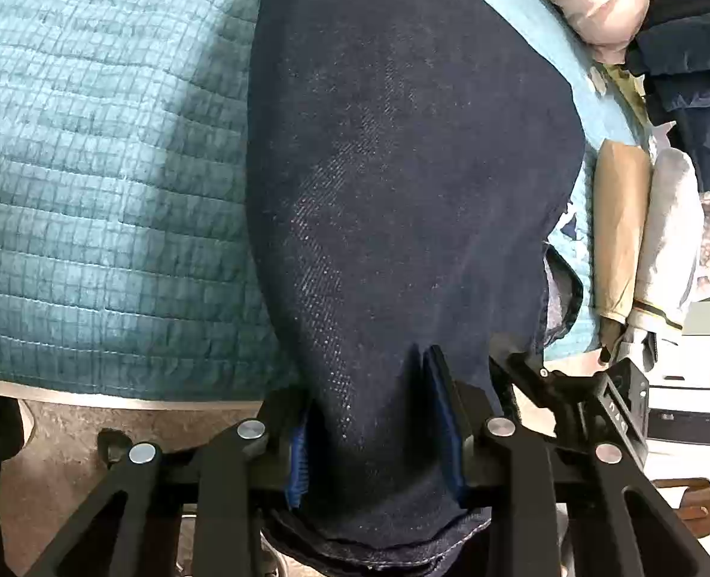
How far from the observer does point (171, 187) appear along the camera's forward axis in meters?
0.142

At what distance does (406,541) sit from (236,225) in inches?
5.83

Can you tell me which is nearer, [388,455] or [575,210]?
[388,455]

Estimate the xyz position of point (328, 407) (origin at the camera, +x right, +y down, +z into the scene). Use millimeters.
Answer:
(-8, 35, 105)

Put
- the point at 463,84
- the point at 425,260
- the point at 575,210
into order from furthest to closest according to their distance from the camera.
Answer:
the point at 575,210, the point at 463,84, the point at 425,260

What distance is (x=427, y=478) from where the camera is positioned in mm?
113

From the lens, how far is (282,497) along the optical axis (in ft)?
0.220

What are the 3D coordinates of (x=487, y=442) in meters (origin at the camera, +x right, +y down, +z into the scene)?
(0.031, 0.037, 0.077)

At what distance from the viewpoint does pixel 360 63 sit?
0.446 ft

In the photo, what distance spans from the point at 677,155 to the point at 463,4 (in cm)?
37.4

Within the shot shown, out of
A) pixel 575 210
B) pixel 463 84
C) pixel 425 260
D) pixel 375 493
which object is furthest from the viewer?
pixel 575 210

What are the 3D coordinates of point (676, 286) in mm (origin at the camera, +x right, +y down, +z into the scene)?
(442, 6, 361)

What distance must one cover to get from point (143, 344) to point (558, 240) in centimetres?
37.6

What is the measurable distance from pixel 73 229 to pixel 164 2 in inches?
4.91

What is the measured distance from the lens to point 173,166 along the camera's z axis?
142 mm

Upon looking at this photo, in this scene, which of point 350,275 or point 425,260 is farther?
point 425,260

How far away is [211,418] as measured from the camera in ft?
0.534

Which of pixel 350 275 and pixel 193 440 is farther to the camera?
pixel 193 440

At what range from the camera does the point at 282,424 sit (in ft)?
0.285

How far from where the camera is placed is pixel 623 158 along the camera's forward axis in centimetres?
37.5

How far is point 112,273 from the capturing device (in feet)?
0.416

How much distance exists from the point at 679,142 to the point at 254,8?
0.987 metres

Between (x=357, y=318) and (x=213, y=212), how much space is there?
0.086 m
